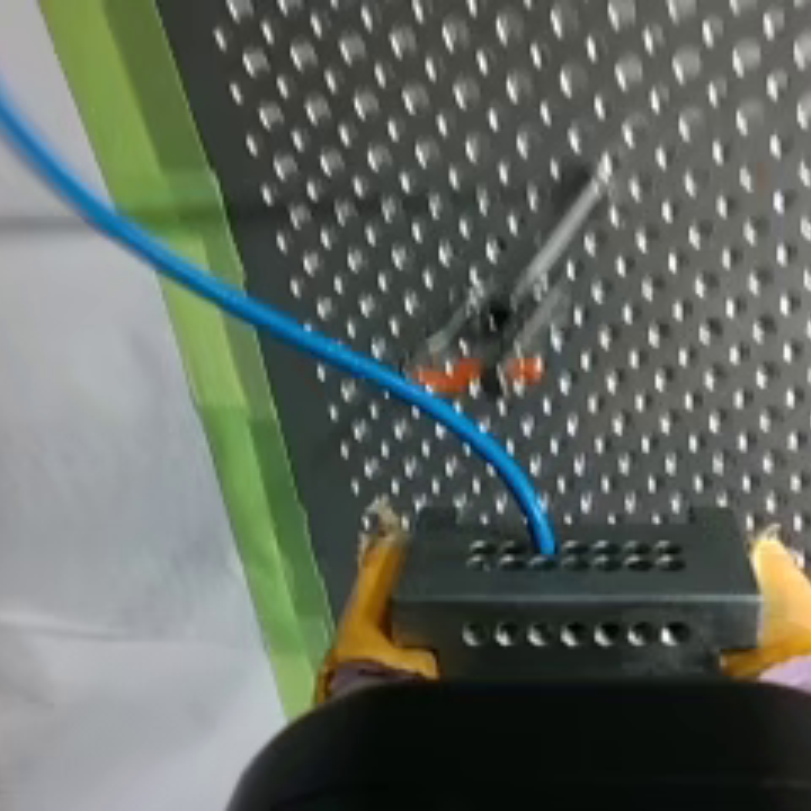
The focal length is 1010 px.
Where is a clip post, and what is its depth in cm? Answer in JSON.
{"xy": [515, 312], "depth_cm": 26.8}
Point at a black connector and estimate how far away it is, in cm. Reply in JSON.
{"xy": [582, 576], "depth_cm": 11.6}
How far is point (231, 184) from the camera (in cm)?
41.0
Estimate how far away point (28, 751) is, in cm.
66.5
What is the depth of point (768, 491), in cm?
42.3
